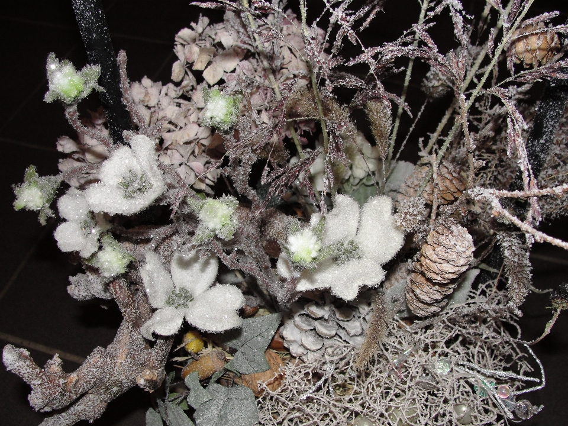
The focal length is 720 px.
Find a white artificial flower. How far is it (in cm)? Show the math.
Location: (350, 247)
Endpoints: (297, 290), (390, 210)
Span in pixels = √((390 − 297)² + (290 − 210)²) = 123 px
Actual span ≈ 8.3 cm
Distance = focal length × actual span ÷ span in pixels = 720 × 8.3 ÷ 123 = 48.6 cm
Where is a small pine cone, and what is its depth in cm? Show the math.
Location: (444, 184)
Endpoints: (400, 186), (464, 183)
Span in pixels = √((464 − 400)² + (186 − 183)²) = 64 px
Actual span ≈ 4.7 cm
Distance = focal length × actual span ÷ span in pixels = 720 × 4.7 ÷ 64 = 52.9 cm
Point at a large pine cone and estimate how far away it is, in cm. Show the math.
Location: (439, 268)
Endpoints: (415, 313), (460, 226)
Span in pixels = √((460 − 415)² + (313 − 226)²) = 98 px
Actual span ≈ 6.5 cm
Distance = focal length × actual span ÷ span in pixels = 720 × 6.5 ÷ 98 = 47.8 cm
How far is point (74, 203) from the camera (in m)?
0.472
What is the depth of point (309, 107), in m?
0.481
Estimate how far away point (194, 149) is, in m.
0.534
